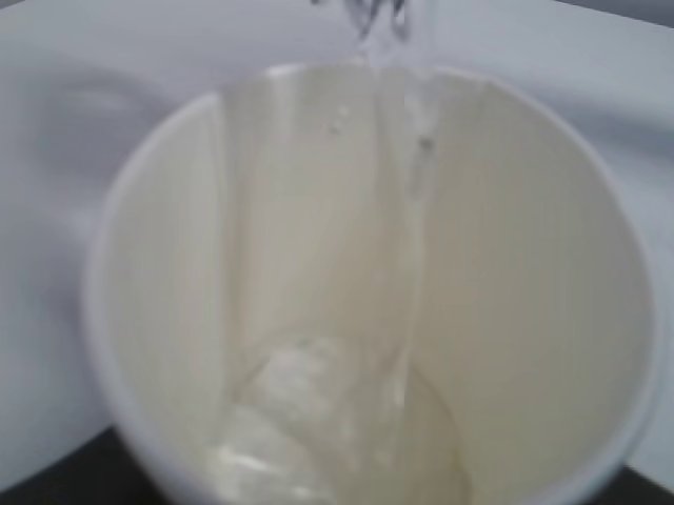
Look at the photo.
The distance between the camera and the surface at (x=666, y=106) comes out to 38 cm.
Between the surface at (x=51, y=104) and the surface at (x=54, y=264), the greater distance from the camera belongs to the surface at (x=51, y=104).
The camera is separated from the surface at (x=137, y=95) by 32 cm.
